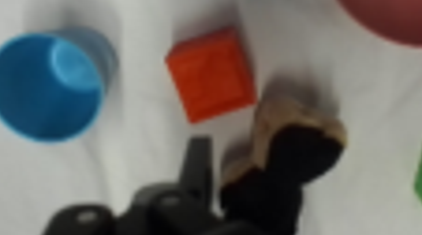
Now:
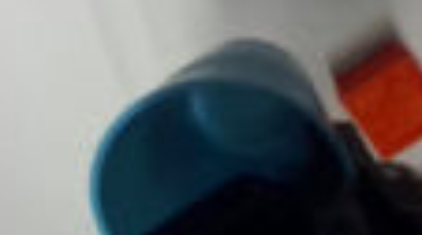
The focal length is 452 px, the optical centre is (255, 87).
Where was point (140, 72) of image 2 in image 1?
out of view
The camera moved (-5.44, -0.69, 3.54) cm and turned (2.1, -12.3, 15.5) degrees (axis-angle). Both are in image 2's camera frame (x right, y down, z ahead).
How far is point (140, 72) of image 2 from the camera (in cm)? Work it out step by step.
Match in image 1: out of view, so can't triangulate
Depth by eye ≈ 36.4 cm
